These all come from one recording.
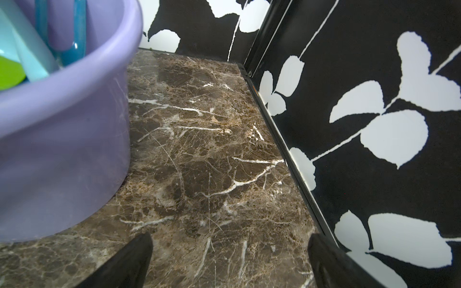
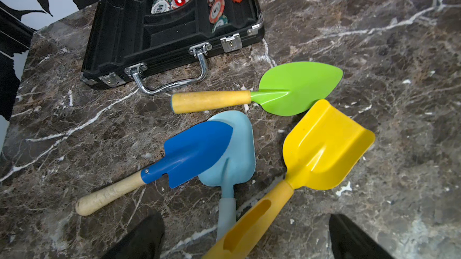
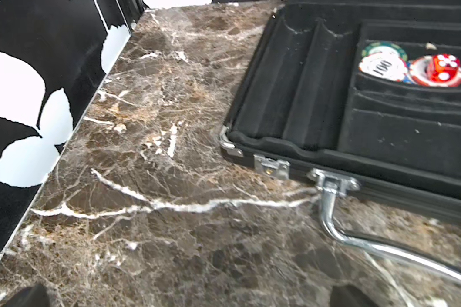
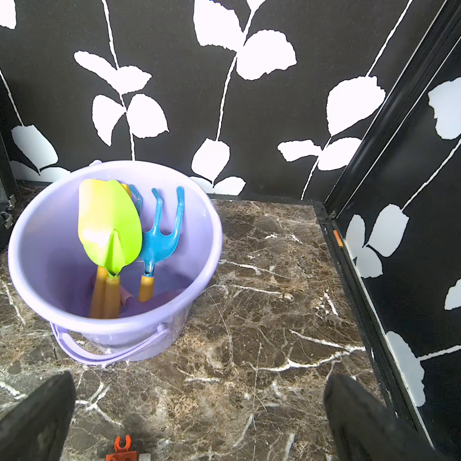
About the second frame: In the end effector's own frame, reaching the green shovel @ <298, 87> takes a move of 69 millimetres to the right, 19 millimetres up and 164 millimetres forward.
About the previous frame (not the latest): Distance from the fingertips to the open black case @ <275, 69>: 267 millimetres.
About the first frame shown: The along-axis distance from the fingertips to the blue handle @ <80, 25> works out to 110 millimetres.
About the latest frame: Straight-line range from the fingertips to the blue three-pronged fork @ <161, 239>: 260 millimetres.
